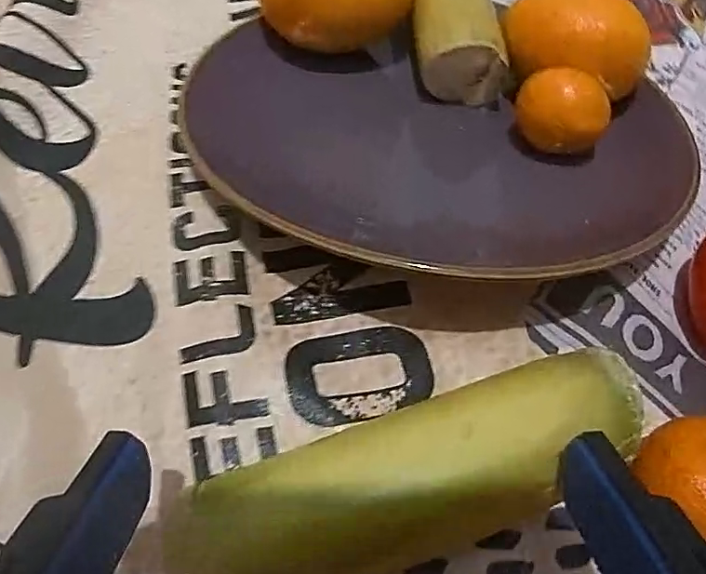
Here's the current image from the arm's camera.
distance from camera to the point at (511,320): 7 in
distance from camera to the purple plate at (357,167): 8 in
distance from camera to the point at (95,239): 7 in
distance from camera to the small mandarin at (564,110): 7 in
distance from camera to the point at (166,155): 8 in
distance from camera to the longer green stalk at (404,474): 5 in
